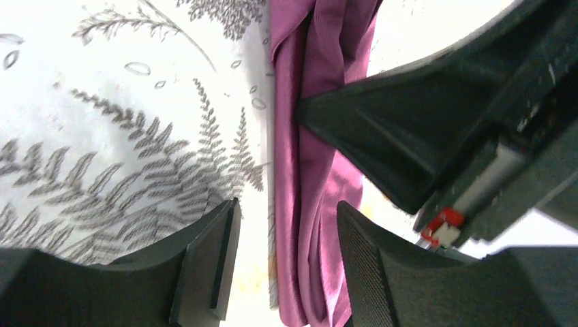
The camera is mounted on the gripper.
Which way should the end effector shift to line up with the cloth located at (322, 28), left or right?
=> right
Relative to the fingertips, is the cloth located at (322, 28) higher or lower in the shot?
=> higher
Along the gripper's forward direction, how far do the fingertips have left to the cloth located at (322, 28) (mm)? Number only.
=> 65
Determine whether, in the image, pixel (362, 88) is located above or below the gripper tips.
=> above
